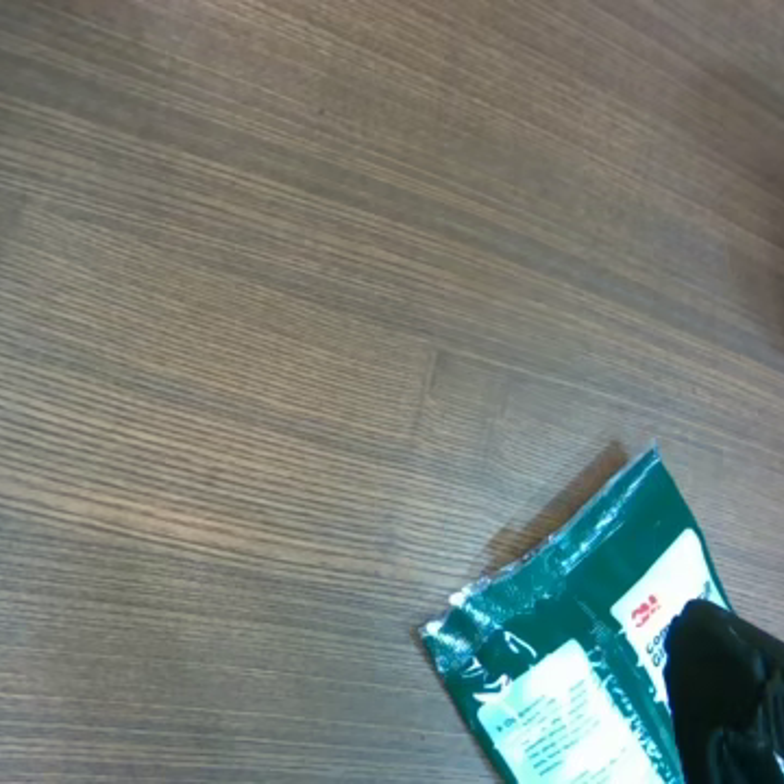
Measured in the wrist cam image, the package at [545, 643]'s vertical distance from the end effector's aim line is 14.7 cm down.
Moving straight along its axis, the tool tip reaches the level of the package at [545, 643] after 14.4 cm.
Aligning the TCP with the package at [545, 643] requires a shift to the right.
